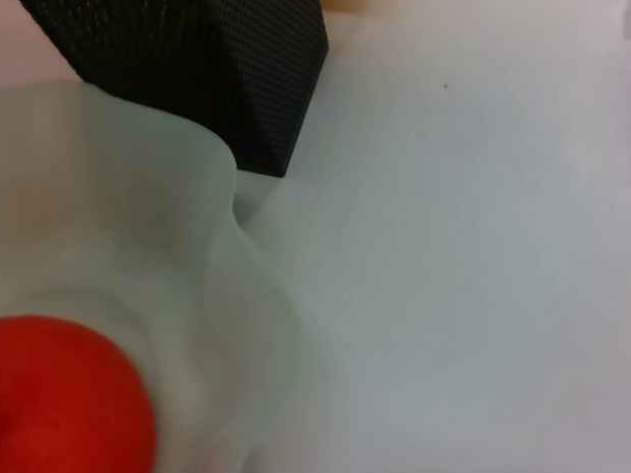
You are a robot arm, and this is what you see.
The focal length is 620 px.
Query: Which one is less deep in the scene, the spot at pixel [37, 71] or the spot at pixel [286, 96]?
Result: the spot at pixel [286, 96]
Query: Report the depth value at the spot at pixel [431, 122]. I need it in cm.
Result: about 26.1 cm
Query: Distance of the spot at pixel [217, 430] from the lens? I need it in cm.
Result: about 21.2 cm
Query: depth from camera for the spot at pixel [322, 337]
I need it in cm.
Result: about 23.1 cm
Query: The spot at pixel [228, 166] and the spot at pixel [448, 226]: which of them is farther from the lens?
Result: the spot at pixel [448, 226]
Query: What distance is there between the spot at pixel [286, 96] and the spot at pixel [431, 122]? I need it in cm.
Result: about 6.3 cm
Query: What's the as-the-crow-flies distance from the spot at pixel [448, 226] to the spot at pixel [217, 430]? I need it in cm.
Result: about 11.4 cm
